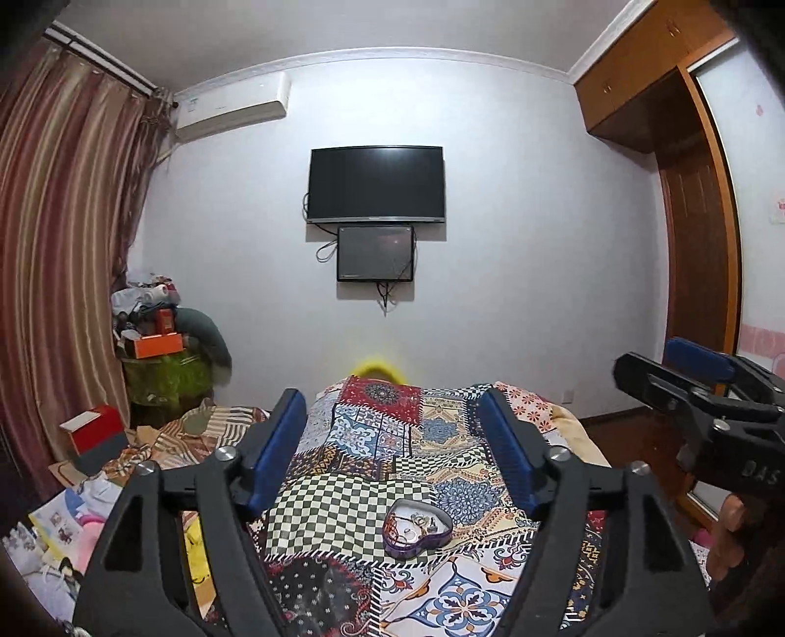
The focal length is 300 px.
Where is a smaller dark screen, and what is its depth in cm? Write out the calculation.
Location: (376, 253)
Edges: (337, 253), (412, 253)
Span in the image = 412 - 337 = 75 px
Physical span ≈ 38.1 cm
Distance from the camera = focal length × physical span / span in the image = 300 × 38.1 / 75 = 152.4 cm
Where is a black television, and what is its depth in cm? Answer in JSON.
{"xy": [377, 184], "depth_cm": 146.3}
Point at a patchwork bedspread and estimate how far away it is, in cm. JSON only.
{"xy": [388, 441], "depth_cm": 69.9}
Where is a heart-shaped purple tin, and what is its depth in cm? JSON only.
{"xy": [418, 533], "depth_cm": 33.9}
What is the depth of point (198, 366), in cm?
144.3
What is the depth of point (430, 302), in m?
1.593
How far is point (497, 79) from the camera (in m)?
1.428
